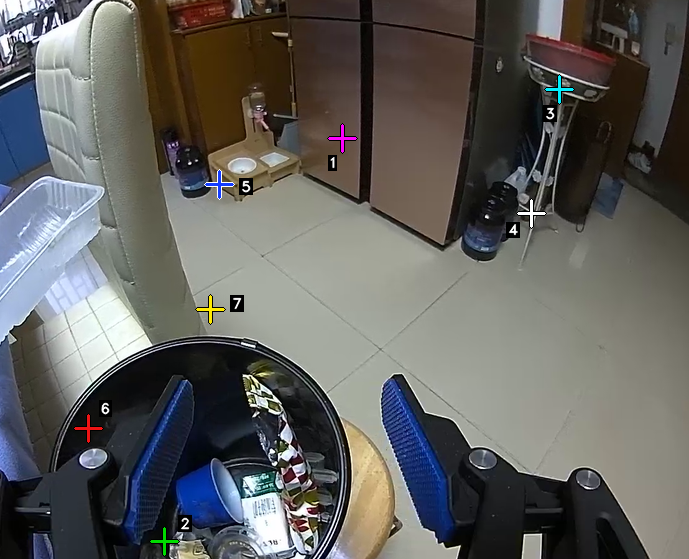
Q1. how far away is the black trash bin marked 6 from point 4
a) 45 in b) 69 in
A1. b) 69 in

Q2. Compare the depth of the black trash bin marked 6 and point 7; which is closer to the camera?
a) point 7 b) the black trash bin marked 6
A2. b) the black trash bin marked 6

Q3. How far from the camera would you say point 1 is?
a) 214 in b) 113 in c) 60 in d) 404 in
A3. c) 60 in

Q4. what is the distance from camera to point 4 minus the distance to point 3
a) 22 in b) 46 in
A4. a) 22 in

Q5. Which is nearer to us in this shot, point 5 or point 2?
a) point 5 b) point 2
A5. b) point 2

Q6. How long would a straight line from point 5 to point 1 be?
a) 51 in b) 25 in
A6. b) 25 in

